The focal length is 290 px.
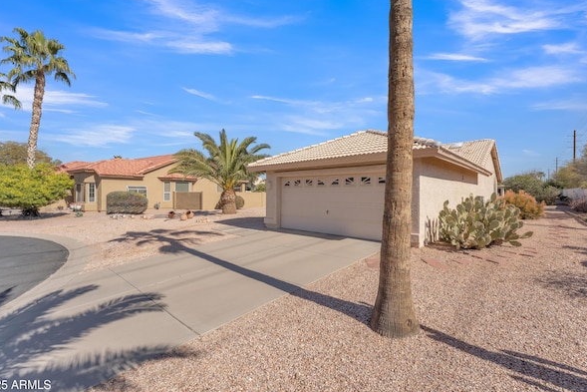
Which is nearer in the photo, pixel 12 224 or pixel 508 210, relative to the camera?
pixel 508 210

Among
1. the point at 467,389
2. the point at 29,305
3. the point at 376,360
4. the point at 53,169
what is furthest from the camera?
the point at 53,169

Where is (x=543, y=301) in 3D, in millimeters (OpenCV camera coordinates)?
(4258, 1795, 4850)

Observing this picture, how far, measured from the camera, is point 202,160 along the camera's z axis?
1951 cm

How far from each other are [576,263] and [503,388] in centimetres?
646

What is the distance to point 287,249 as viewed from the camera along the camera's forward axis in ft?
29.8

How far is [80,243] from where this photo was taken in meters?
11.5

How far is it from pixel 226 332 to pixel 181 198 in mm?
26209

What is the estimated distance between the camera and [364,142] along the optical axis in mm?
11402

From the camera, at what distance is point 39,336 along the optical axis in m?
4.23

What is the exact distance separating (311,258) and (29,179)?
21.2 metres

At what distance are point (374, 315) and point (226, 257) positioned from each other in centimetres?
521

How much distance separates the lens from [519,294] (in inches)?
204

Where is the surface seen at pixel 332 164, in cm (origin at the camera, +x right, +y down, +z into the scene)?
(148, -121, 1083)

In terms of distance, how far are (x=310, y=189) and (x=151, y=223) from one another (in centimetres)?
1008

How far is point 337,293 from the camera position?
5.44m

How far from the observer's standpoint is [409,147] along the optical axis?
3857mm

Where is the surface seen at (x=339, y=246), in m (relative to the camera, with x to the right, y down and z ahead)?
(1.47, 1.62, 9.21)

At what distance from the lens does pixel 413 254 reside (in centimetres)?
805

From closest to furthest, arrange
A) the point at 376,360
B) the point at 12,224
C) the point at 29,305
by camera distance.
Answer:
1. the point at 376,360
2. the point at 29,305
3. the point at 12,224

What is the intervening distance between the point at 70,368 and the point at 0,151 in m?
46.5

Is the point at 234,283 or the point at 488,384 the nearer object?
the point at 488,384

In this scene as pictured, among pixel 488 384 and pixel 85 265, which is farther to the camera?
pixel 85 265
